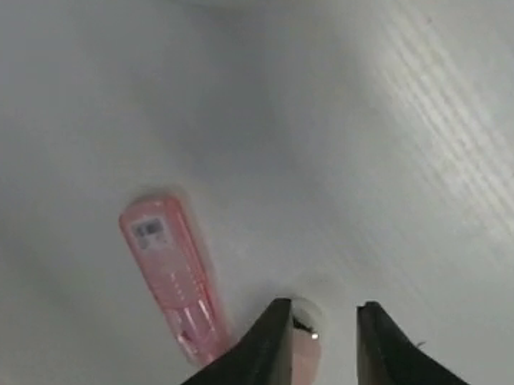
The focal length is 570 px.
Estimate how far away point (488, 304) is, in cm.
25.7
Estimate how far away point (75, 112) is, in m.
0.232
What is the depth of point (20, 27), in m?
0.221
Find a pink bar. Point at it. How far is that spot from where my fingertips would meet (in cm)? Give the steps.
Where the fingertips would meet: pixel (323, 310), depth ≈ 14.9 cm
Pink bar: pixel (171, 281), depth ≈ 24.4 cm
Forward = object depth − fingertip depth = 24.4 − 14.9 = 9.5 cm
Right of the fingertips ≈ -6.8 cm
Down from the fingertips ≈ 0.1 cm
Straight-line distance = √(forward² + right² + down²) = √(9.5² + (-6.8)² + 0.1²) = 11.7 cm
